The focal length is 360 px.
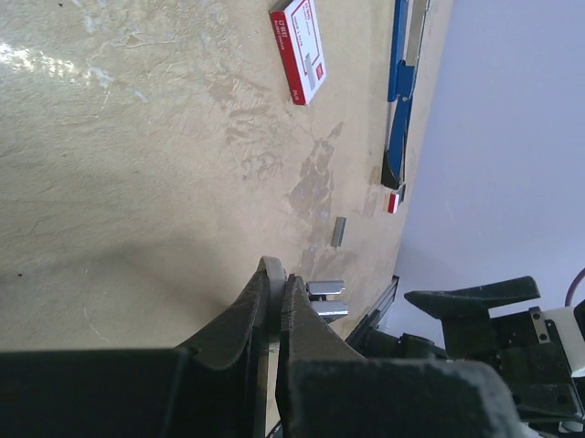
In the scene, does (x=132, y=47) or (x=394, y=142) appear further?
(x=394, y=142)

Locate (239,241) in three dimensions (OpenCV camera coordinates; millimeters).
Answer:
(-41, 13, 247)

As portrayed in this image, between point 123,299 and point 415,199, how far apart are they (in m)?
0.807

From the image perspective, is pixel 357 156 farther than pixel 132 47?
Yes

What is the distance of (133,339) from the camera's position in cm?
18.2

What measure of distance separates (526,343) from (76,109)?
1.269 ft

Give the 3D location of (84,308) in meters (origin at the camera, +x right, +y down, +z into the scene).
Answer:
(-0.092, 0.038, 0.152)

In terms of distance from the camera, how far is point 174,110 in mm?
171

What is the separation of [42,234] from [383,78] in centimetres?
42.2

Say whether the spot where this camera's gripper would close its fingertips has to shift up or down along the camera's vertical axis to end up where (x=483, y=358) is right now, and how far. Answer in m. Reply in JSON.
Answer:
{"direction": "down", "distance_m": 0.108}

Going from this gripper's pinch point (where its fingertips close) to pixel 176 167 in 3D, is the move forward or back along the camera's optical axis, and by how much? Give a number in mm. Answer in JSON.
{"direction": "forward", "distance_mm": 32}

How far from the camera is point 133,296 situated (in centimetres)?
17.5

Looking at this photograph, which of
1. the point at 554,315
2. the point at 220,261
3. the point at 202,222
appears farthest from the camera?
the point at 554,315

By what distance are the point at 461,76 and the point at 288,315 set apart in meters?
0.871

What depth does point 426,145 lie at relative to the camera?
0.851m

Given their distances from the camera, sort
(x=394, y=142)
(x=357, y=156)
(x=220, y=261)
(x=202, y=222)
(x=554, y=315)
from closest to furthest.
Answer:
(x=202, y=222)
(x=220, y=261)
(x=554, y=315)
(x=357, y=156)
(x=394, y=142)

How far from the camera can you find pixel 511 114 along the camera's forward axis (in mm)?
766

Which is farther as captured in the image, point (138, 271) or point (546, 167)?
point (546, 167)

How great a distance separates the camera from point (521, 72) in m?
0.749

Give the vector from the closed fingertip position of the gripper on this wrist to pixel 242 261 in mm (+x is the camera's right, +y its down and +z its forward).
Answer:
(-32, 4, 109)

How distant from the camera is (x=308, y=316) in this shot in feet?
0.316

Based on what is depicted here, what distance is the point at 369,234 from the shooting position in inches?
22.79

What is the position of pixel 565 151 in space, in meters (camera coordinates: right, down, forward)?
(0.554, -0.145, 0.730)

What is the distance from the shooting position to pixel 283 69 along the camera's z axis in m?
0.246

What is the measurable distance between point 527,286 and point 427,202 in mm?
549

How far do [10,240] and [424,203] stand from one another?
0.855 meters

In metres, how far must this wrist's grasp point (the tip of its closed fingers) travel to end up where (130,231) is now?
0.074
